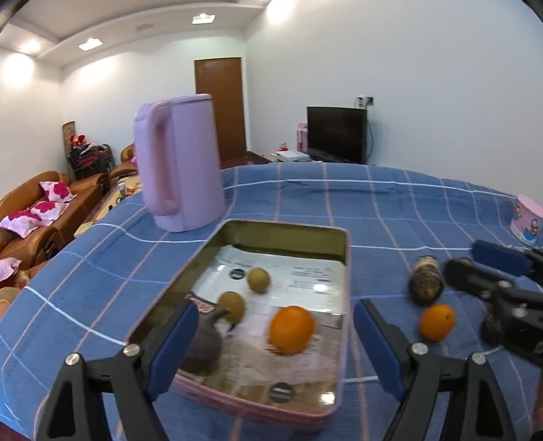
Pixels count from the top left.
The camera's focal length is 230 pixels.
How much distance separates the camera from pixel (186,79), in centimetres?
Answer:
335.8 centimetres
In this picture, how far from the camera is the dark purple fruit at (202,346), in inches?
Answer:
5.2 inches
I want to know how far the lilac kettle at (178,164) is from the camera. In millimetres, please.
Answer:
313 millimetres
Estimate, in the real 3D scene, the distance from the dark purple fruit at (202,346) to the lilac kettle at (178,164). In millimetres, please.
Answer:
262 millimetres
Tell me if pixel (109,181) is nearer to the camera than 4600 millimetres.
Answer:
yes
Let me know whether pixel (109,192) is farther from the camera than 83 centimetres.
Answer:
yes
